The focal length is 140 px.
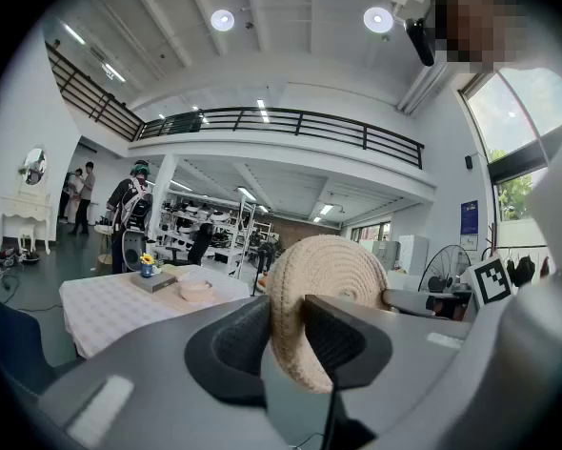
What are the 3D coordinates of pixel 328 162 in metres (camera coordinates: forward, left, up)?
(2.068, -0.725, 0.972)

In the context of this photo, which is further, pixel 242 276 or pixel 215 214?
pixel 242 276

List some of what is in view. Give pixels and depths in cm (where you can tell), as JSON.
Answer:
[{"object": "lid", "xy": [328, 274]}, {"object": "box", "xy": [195, 289], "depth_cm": 75.4}]

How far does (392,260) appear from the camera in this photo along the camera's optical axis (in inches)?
88.29

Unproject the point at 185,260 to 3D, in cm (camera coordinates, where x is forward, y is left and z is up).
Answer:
(163.4, 122.2, -45.4)

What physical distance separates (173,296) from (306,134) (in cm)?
289.3

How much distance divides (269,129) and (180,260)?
2.66 metres

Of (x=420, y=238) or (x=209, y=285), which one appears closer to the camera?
(x=209, y=285)

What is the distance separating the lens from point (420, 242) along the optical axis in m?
1.88

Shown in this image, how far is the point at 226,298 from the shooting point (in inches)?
33.78

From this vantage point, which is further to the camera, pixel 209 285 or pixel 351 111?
pixel 351 111

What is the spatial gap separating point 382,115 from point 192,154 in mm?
3974

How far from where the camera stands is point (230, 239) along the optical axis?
2763mm

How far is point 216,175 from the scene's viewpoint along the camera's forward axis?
4.36m

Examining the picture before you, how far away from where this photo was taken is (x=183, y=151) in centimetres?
247.1

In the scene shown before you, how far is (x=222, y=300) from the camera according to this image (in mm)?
821

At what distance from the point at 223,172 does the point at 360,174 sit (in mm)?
3589

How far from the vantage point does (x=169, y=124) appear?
291.2cm
